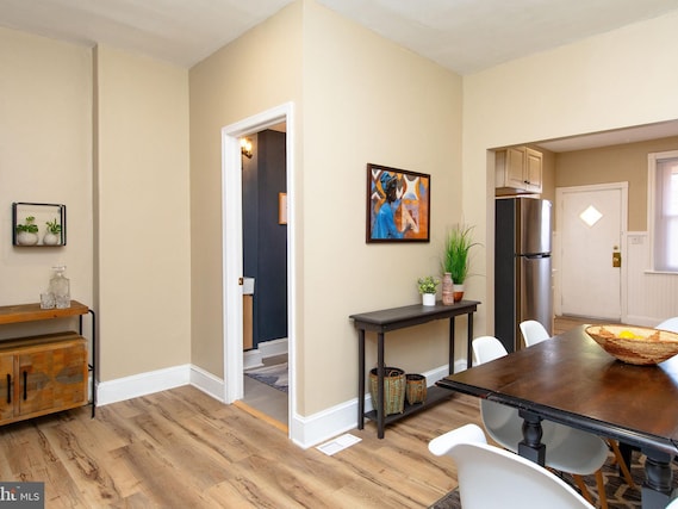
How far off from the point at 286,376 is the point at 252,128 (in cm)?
224

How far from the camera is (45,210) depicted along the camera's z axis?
3211 mm

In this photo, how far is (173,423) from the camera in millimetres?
2984

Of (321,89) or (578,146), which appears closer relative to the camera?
(321,89)

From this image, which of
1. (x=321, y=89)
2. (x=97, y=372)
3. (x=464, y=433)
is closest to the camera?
(x=464, y=433)

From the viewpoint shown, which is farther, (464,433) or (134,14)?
(134,14)

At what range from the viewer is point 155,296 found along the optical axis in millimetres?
3581

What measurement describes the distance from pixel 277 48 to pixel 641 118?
256 centimetres

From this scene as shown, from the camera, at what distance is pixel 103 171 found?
10.8ft

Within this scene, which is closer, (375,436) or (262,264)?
(375,436)

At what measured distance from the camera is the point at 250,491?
218 centimetres

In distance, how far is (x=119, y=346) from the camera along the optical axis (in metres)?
3.39

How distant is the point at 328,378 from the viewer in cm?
279

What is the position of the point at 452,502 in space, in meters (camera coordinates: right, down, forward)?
(0.54, 1.19, 2.05)

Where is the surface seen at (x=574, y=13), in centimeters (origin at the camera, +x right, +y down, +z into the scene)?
(156, -160, 283)

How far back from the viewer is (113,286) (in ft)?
11.0

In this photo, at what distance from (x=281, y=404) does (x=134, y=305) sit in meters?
1.43

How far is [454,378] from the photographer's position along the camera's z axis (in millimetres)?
1609

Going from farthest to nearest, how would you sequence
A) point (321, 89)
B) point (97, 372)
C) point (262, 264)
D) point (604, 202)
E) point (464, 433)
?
point (604, 202), point (262, 264), point (97, 372), point (321, 89), point (464, 433)

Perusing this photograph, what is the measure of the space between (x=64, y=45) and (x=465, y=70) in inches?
128

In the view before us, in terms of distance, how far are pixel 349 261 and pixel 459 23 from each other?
1812 millimetres

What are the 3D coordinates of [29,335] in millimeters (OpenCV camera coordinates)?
(-2257, 590, 3145)

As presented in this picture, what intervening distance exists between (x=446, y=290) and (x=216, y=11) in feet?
8.40
